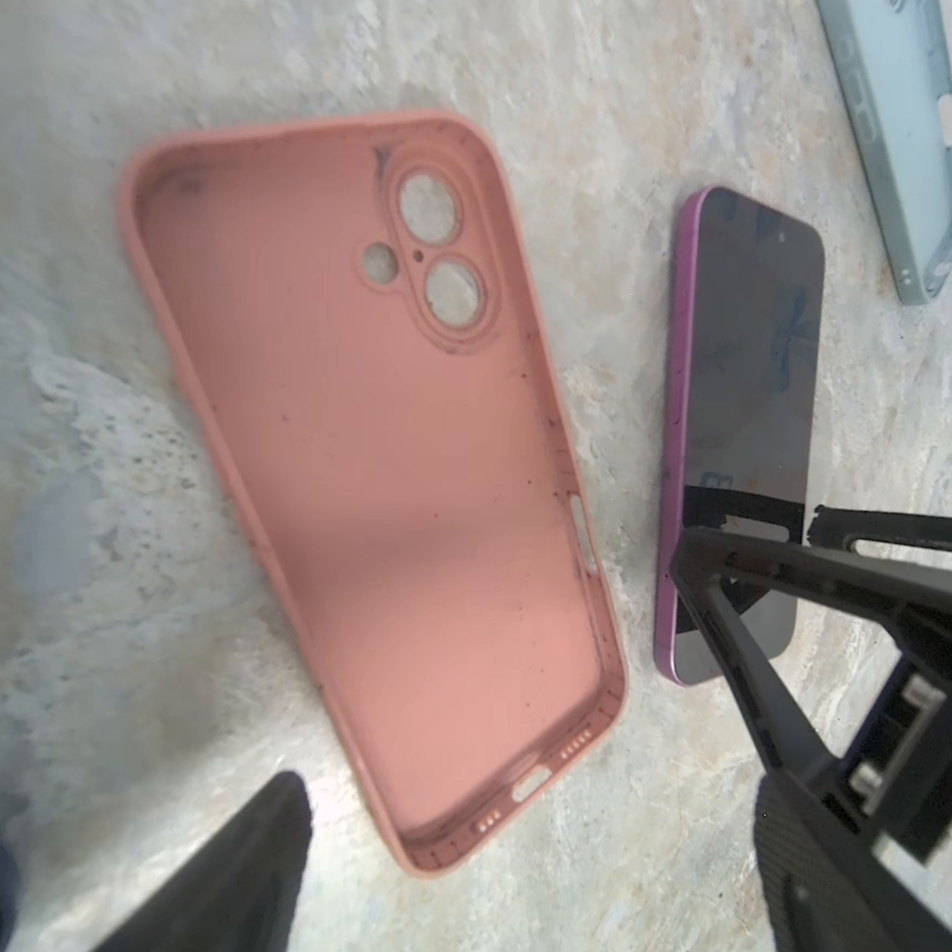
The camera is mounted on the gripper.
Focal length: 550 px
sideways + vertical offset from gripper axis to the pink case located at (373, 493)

left: 3.4 cm / up: 3.2 cm

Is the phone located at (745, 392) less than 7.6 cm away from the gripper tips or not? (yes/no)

no

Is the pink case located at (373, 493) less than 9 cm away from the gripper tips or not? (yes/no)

yes

